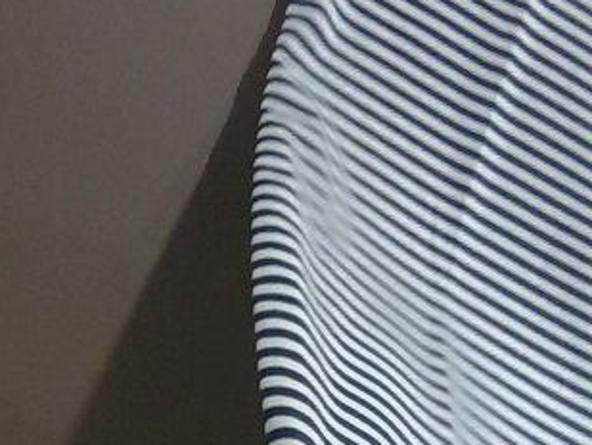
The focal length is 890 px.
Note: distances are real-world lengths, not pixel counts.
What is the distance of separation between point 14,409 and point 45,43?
11.8 centimetres

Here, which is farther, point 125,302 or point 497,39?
point 497,39

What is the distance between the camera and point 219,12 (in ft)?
1.011

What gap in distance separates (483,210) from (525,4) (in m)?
0.078

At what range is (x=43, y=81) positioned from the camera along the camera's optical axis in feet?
0.943

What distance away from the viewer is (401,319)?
30.1 centimetres

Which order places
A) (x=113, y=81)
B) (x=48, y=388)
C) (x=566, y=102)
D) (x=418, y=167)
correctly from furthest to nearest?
(x=566, y=102), (x=418, y=167), (x=113, y=81), (x=48, y=388)

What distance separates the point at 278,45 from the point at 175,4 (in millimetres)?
37

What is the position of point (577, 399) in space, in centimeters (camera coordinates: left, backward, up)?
(-10.1, -32.5, -6.4)

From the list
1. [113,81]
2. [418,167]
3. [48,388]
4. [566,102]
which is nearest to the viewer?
[48,388]

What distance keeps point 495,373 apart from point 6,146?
0.182 metres

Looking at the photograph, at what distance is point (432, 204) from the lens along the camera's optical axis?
1.038 ft

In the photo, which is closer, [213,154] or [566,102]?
[213,154]

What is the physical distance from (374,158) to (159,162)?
7.4 cm

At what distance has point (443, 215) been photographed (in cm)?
31.7

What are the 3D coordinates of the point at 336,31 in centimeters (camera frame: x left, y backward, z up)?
(-1.3, -31.4, 6.4)

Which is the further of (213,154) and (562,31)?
(562,31)

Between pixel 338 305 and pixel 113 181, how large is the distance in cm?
8.2

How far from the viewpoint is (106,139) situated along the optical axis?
28.9 cm

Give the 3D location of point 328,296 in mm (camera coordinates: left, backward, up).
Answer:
(-10, -281, -23)

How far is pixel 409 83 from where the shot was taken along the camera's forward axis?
1.044 feet

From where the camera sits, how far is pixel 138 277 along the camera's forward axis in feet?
0.926

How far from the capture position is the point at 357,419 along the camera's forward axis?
0.259 metres
